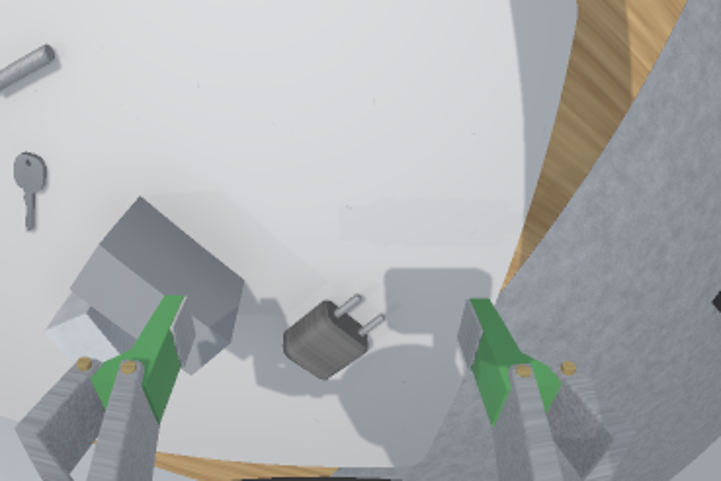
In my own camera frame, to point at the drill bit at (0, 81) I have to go up.
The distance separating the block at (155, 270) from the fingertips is 0.079 meters.
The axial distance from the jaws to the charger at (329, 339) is 0.051 meters.
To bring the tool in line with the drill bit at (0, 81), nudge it left.
